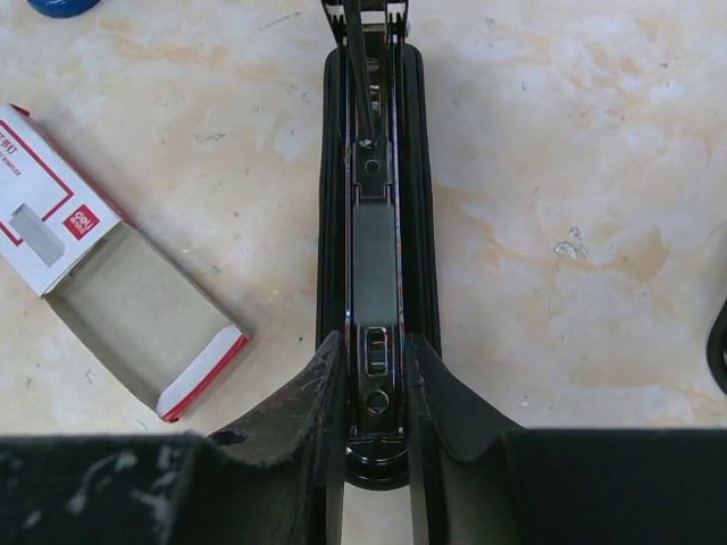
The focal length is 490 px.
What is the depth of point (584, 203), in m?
0.175
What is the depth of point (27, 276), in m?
0.169
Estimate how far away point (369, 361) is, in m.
0.116
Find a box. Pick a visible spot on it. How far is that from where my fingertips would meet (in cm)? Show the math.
Where the fingertips would meet: at (382, 343), depth ≈ 14.9 cm
Box: at (145, 320), depth ≈ 17.4 cm
Ahead = object depth - fingertip depth = 17.4 - 14.9 = 2.5 cm
Right of the fingertips ≈ -8.5 cm
Down from the fingertips ≈ -0.4 cm
Distance = √(ahead² + right² + down²) = √(2.5² + (-8.5)² + (-0.4)²) = 8.9 cm
